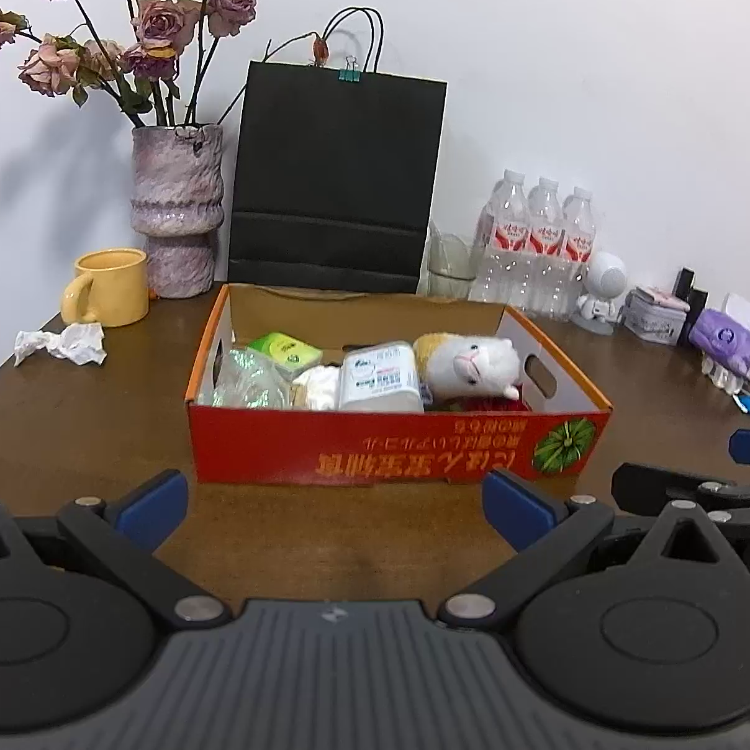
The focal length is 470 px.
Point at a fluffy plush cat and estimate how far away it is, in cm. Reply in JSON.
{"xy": [457, 367], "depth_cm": 36.1}
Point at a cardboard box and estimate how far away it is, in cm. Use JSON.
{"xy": [239, 446], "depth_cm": 30.7}
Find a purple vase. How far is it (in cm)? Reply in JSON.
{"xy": [177, 193], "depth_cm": 54.6}
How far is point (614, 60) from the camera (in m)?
0.551
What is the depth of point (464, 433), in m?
0.321
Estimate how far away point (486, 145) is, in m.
0.639
